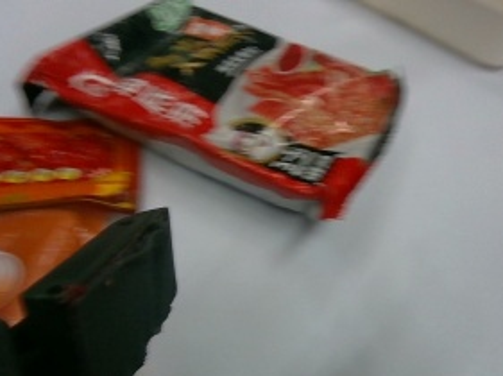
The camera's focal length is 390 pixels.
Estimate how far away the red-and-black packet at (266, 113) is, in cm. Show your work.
Real span ≈ 19.5 cm
Endpoints: (73, 41), (378, 155)
Span in the image = √((378 - 73)² + (155 - 41)²) = 326 px
Depth = focal length × real span / span in the image = 390 × 19.5 / 326 = 23.3 cm
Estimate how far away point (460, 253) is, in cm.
21.3
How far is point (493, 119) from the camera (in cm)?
30.5
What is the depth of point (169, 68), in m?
0.236
